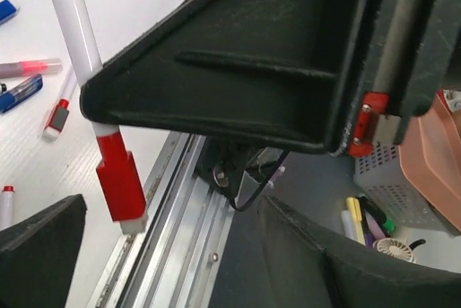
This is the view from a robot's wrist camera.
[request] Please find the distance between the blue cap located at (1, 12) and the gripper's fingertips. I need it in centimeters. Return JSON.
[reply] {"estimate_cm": 26.4}
